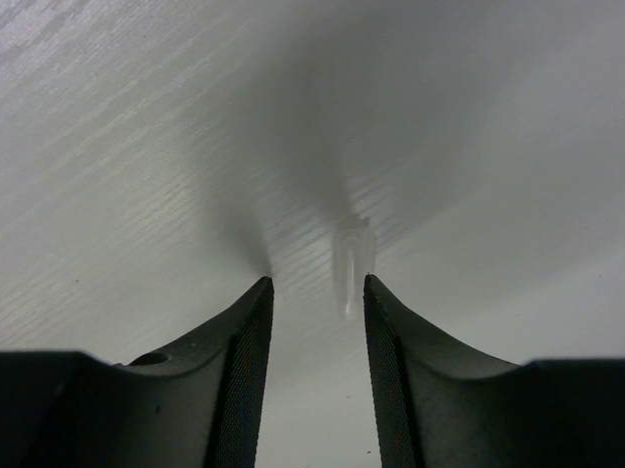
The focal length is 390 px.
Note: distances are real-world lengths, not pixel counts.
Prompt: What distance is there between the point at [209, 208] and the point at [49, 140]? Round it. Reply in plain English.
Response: Looks like 0.05 metres.

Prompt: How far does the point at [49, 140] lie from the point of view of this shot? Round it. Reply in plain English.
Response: I'd say 0.11 metres.

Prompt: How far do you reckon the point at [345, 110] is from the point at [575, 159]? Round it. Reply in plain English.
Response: It's about 0.09 metres.

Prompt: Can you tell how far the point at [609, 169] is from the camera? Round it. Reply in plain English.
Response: Approximately 0.15 metres.

